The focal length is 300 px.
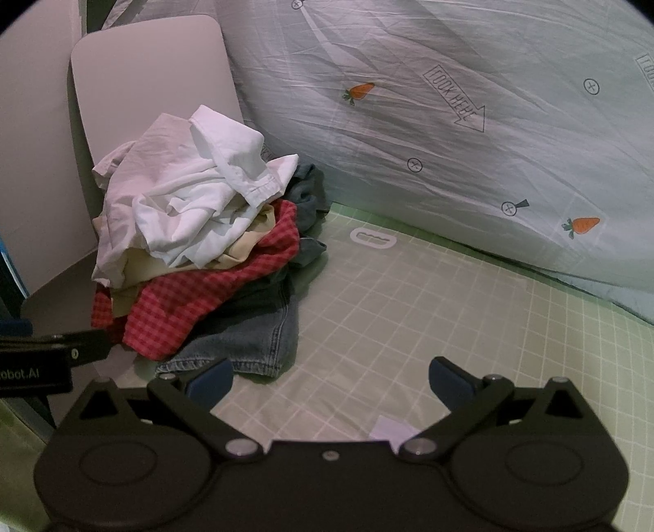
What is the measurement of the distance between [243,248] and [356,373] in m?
0.236

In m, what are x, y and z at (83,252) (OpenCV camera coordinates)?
(-0.621, -0.079, 0.560)

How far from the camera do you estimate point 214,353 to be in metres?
0.365

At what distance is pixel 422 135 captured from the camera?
50.6 cm

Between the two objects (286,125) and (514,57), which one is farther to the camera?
(286,125)

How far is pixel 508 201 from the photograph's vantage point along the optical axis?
1.489 ft

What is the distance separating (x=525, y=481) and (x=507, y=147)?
53.9cm

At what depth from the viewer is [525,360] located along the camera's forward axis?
0.345m

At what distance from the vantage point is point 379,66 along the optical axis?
0.487 metres

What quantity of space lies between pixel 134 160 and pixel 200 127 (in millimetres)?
156

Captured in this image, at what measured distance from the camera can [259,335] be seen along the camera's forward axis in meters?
0.390

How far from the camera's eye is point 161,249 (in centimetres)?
36.6

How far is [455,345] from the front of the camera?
380 millimetres

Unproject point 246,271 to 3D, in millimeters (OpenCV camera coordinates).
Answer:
(-127, -19, 433)

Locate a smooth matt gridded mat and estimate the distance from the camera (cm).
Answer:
(429,311), 43.7 cm

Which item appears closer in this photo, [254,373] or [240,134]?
[254,373]

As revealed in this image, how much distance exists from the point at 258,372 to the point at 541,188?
52.0cm

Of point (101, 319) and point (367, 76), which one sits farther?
point (367, 76)
